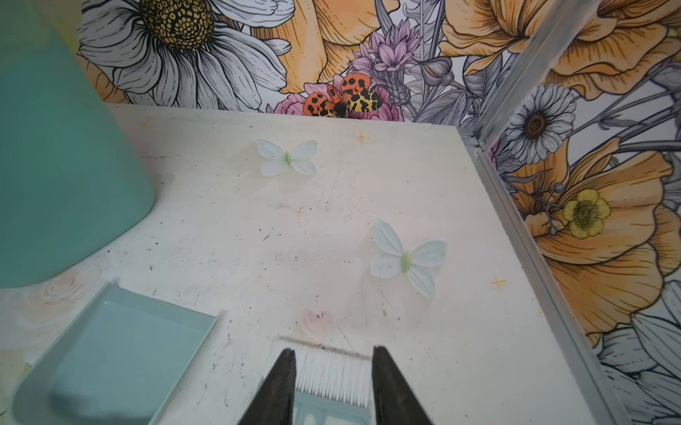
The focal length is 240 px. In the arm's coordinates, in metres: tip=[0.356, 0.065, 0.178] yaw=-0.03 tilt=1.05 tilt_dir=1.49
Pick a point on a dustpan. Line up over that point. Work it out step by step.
Dustpan: at (107, 374)
Spot straight below the gripper: (317, 380)
Offset right in the image ≈ -0.198 m
Offset up in the image ≈ 0.006 m
Image right, in the arm's axes = (cos(yaw), sin(yaw)) = (cos(-0.03), sin(-0.03)) = (1.000, -0.030)
Image up, in the arm's axes = (-sin(yaw), cos(yaw)) = (0.030, 1.000)
Move = offset right × image right + offset up × image up = -0.198 × (1.000, -0.030) + 0.006 × (0.030, 1.000) = (-0.198, 0.012) m
Target = tip + move = (0.356, 0.065) + (-0.198, 0.012) = (0.158, 0.077) m
Distance to move = √((-0.198)² + 0.012²) = 0.198 m
Lined up before moving (within 0.02 m)? 0.198 ≥ 0.02, so no
